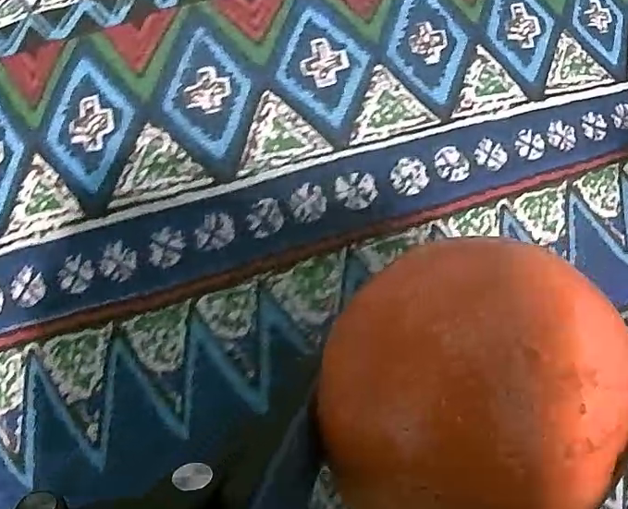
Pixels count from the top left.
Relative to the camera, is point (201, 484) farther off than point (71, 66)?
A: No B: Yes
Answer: A
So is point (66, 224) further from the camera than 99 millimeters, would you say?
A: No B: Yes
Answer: B
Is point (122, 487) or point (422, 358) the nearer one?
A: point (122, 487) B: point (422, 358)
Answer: B
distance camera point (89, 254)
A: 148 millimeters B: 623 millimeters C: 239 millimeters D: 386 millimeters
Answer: A
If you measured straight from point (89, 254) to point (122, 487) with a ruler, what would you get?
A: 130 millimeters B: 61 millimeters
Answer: B
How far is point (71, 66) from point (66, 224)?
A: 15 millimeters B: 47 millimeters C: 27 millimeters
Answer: B
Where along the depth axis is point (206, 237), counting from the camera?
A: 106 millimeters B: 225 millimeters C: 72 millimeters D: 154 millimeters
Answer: D
